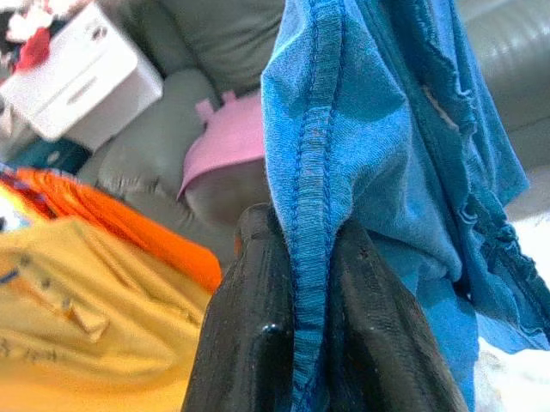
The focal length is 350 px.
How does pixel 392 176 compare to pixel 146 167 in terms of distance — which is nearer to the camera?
pixel 392 176

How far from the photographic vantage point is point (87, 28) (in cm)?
95.7

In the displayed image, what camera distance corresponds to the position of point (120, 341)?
60.6 cm

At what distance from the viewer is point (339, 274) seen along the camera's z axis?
65 mm

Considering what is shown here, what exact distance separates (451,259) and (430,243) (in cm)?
2.1

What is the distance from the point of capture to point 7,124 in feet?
3.381

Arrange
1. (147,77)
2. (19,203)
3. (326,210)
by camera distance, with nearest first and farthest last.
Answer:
(326,210) → (19,203) → (147,77)

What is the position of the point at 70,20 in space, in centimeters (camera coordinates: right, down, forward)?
(-58.0, -52.7, 96.3)

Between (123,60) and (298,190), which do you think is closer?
(298,190)

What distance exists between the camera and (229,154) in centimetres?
83.8

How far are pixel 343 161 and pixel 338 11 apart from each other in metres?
0.033

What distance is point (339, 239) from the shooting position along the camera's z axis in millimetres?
71

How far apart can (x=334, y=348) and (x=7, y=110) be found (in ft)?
4.211

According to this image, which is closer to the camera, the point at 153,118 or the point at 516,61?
the point at 516,61

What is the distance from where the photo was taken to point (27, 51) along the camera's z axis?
925 millimetres

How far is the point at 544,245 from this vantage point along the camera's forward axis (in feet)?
2.517

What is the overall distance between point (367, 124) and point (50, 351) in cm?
66.7

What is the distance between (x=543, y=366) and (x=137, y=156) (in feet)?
3.273

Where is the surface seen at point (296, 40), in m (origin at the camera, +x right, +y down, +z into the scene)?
(0.005, -0.036, 0.075)

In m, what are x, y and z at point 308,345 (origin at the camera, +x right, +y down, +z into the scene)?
(0.006, 0.027, 0.068)

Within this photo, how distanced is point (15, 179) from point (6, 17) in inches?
26.31

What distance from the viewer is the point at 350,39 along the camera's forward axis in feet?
0.251

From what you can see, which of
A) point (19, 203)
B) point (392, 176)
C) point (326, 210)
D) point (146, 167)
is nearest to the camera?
point (326, 210)
